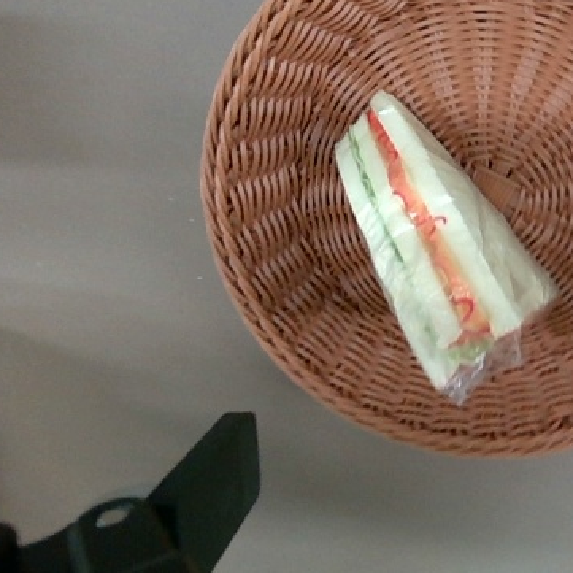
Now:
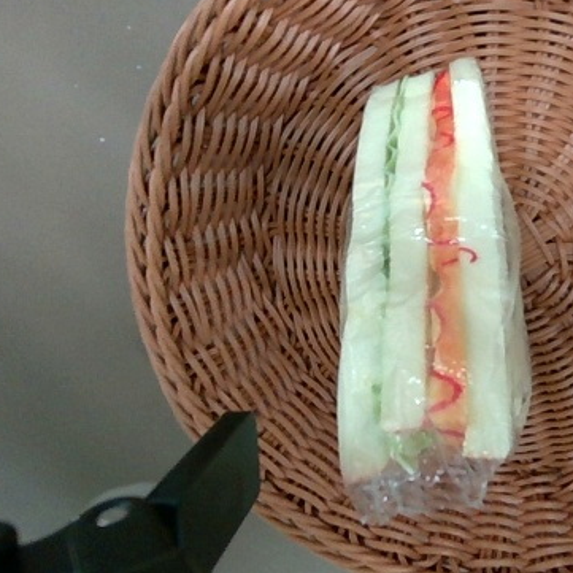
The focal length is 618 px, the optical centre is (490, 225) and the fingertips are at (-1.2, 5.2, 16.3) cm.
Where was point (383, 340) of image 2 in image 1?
[416, 299]
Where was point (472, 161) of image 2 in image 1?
[413, 160]
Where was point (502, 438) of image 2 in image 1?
[512, 316]
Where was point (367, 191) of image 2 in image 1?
[365, 216]
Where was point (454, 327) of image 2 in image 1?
[452, 268]
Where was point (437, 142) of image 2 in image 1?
[388, 159]
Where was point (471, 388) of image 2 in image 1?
[478, 298]
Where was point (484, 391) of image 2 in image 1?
[486, 295]
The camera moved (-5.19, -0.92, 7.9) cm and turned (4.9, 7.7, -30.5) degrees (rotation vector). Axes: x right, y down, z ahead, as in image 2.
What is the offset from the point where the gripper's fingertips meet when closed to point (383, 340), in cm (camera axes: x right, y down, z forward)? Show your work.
Match in image 1: (416, 299)
Lens distortion: small
Corrected for the turn = (416, 299) rotated by (-4.9, -7.7, 30.5) degrees = (290, 282)
Shift in x = 290 - 383 = -93 px
Pixels from centre = 290 - 490 = -200 px
Depth = (focal length * move right - pixels from centre * move ahead) / shift = (618 * (-5.19) - (-200) * 7.9) / (-93) = (-3207.42 - (-1580)) / (-93) = -1627.42 / (-93) = 17.5 cm
Right of the camera = (x - centre x) * depth / focal length = (383 - 490) * 17.5 / 618 = -3.0 cm
Down from the camera = (y - centre y) * depth / focal length = (340 - 225) * 17.5 / 618 = 3.3 cm
Offset = (right, down, depth) - fingertips = (-3.0, 3.3, 17.5) - (-1.2, 5.2, 16.3) = (-1.8, -1.9, 1.2) cm
If I closed now, would that point be between the fingertips? maybe
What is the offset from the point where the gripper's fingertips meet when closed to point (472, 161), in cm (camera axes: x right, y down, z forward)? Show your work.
Match in image 1: (413, 160)
Lens distortion: small
Corrected for the turn = (413, 160) rotated by (-4.9, -7.7, 30.5) degrees = (363, 158)
Shift in x = 363 - 472 = -109 px
Pixels from centre = 363 - 490 = -127 px
Depth = (focal length * move right - pixels from centre * move ahead) / shift = (618 * (-5.19) - (-127) * 7.9) / (-109) = (-3207.42 - (-1003.3)) / (-109) = -2204.12 / (-109) = 20.2 cm
Right of the camera = (x - centre x) * depth / focal length = (472 - 490) * 20.2 / 618 = -0.6 cm
Down from the camera = (y - centre y) * depth / focal length = (161 - 225) * 20.2 / 618 = -2.1 cm
Offset = (right, down, depth) - fingertips = (-0.6, -2.1, 20.2) - (-1.2, 5.2, 16.3) = (0.6, -7.3, 3.9) cm
If I closed now, would that point be between the fingertips? no
